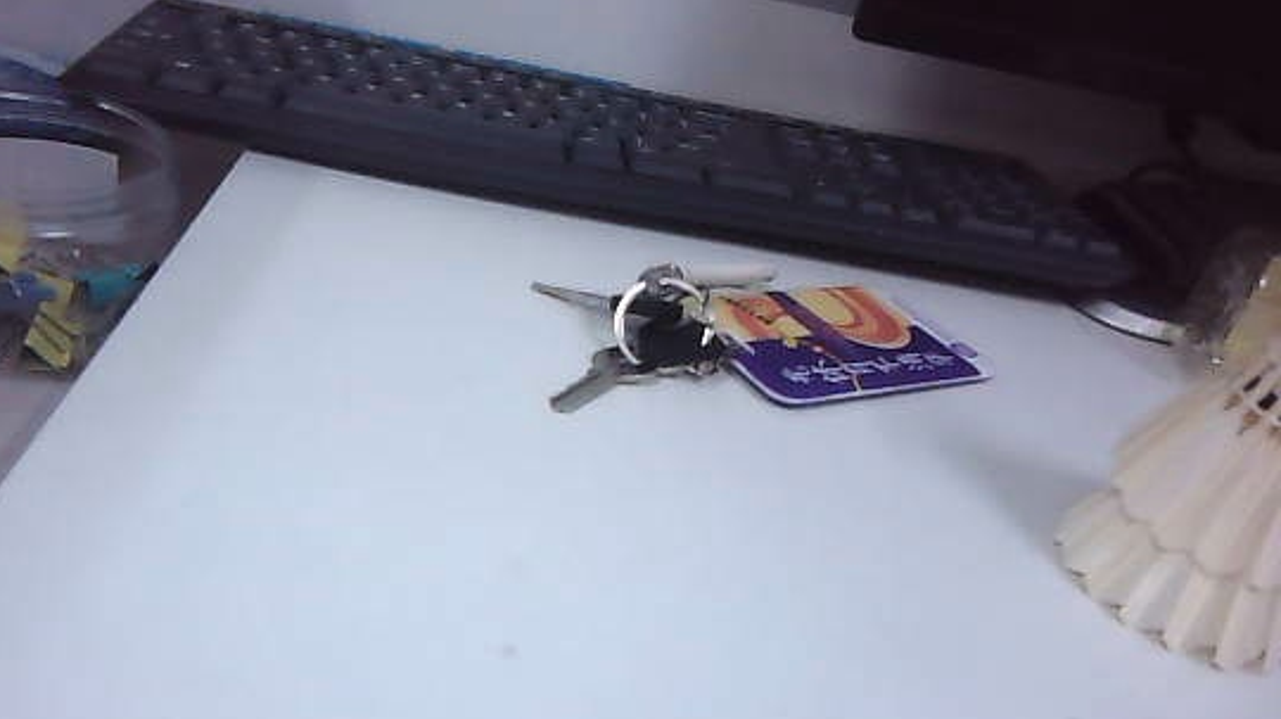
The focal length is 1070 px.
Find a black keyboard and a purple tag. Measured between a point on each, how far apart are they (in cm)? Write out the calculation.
Black keyboard: pixel (594, 138), depth ~ 45.7 cm
Purple tag: pixel (748, 338), depth ~ 37.8 cm
Offset in the image plane ~ 10.9 cm
Depth offset = 45.7 - 37.8 = 7.9 cm
Total distance = sqrt(offset in the image plane**2 + depth offset**2) = sqrt(10.9**2 + 7.9**2) = 13.5 cm
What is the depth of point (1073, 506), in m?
0.341
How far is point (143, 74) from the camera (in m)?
0.422
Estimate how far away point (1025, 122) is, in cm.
55.4
